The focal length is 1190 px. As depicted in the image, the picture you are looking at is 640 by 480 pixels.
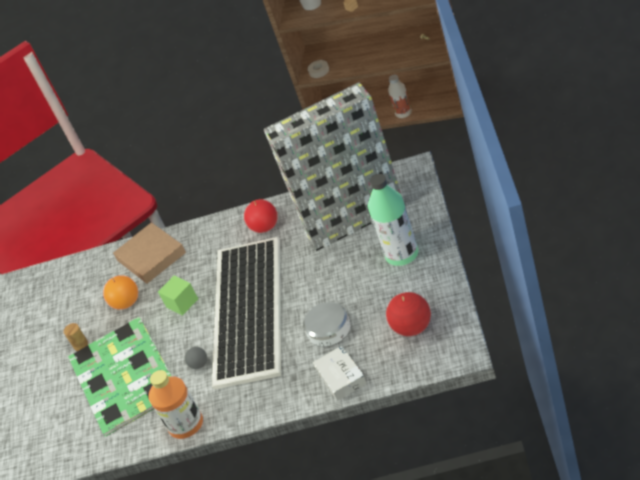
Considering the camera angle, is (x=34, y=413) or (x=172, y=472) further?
(x=172, y=472)

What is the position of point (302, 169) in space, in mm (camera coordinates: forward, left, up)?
(2249, 33, 133)

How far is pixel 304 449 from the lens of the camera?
308.8cm

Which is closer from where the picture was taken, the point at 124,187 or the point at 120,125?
the point at 124,187

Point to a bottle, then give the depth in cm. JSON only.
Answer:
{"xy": [175, 405], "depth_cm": 207.9}

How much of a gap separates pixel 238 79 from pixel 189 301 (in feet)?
6.90

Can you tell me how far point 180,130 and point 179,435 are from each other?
2227mm

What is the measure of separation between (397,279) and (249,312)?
0.960 ft

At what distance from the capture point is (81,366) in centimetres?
232.5

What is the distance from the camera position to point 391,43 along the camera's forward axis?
12.594 feet

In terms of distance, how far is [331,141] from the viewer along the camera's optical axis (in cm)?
223.6

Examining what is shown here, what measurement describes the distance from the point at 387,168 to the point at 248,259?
33.7 cm

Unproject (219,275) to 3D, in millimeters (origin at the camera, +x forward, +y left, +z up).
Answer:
(2394, 203, -72)

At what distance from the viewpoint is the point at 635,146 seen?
3537mm

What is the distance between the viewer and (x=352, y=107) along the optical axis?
7.245ft

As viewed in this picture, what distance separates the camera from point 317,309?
2225mm

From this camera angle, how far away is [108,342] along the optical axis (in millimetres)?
2351

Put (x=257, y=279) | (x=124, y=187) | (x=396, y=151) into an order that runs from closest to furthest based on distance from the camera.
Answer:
(x=257, y=279)
(x=124, y=187)
(x=396, y=151)
